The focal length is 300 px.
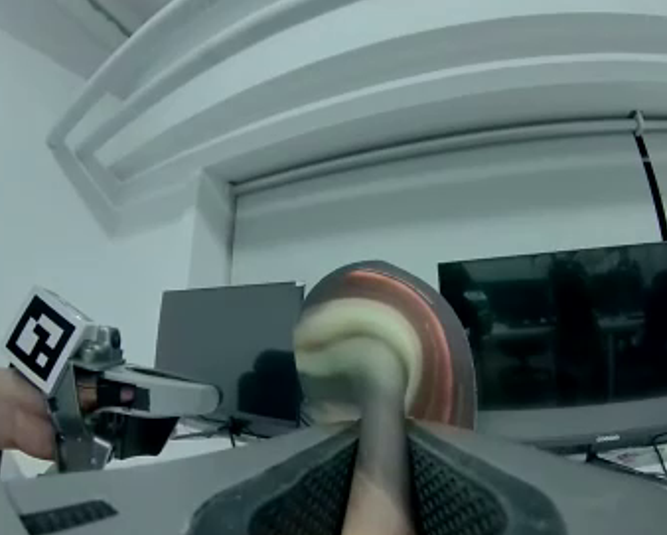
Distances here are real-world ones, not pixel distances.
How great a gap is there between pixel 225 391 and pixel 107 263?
1.377 meters

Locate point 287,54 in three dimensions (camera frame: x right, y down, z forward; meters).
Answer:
(-0.204, -0.825, 1.033)

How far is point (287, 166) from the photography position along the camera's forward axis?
1309mm

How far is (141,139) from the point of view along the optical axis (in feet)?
4.654

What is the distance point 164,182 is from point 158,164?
0.554 feet

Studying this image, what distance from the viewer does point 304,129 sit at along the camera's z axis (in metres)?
1.087

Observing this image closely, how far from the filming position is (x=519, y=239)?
862mm

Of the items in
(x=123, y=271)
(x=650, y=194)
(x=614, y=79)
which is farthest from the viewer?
(x=123, y=271)

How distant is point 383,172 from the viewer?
113.8cm

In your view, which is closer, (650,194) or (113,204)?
(650,194)

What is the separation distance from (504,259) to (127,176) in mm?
2088

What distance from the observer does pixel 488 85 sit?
78.7 centimetres

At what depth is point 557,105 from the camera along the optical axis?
2.516ft

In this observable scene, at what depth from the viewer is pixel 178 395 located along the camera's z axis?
0.783 feet

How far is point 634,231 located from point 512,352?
746mm

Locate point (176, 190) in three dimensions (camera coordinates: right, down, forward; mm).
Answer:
(-776, -374, 1401)

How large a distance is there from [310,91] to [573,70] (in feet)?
3.105

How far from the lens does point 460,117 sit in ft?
3.014

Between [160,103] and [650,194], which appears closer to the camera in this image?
[650,194]

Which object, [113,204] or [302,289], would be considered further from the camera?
[113,204]

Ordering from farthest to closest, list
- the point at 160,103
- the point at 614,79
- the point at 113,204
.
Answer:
1. the point at 113,204
2. the point at 160,103
3. the point at 614,79

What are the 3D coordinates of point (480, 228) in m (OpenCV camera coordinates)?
(0.498, -0.139, 0.931)

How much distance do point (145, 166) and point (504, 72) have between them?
6.022 ft
